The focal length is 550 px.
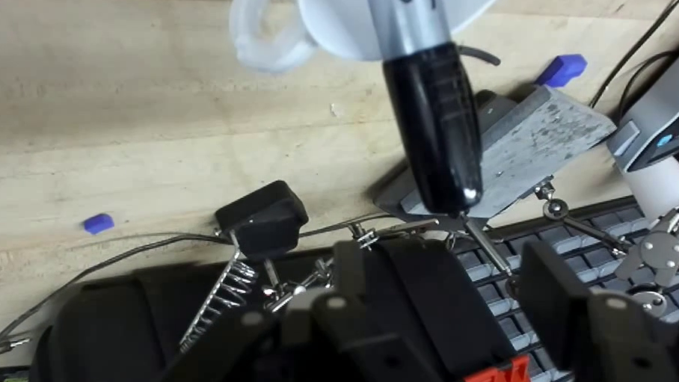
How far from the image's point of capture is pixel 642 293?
359mm

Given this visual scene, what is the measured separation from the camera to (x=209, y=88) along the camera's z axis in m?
0.280

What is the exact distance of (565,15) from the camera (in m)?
0.355

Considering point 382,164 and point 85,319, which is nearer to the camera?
point 85,319

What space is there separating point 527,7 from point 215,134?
7.84 inches

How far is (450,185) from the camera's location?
0.502 feet

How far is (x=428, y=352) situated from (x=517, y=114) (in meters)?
0.222

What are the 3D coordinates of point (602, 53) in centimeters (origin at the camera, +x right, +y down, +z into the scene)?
(20.0, -10.4, 42.0)

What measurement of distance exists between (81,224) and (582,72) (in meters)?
0.364

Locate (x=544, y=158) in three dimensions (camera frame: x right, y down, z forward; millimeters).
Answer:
(185, -29, 494)

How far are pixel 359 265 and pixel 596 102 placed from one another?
0.422m

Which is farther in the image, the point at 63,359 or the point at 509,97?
the point at 509,97

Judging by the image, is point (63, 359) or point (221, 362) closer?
point (221, 362)

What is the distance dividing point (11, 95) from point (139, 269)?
0.682 feet

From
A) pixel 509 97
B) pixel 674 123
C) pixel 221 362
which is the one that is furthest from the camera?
pixel 674 123

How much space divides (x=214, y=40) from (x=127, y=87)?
0.046 metres

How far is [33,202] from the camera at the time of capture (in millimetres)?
299

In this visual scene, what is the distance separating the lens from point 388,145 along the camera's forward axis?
1.340 feet

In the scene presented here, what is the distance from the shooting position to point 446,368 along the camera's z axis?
475mm

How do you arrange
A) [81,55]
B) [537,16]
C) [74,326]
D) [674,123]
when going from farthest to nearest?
[674,123] > [74,326] > [537,16] > [81,55]

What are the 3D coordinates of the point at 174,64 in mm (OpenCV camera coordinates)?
(-76, -58, 257)

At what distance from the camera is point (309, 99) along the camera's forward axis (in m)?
0.321

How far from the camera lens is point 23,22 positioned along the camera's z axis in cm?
20.9
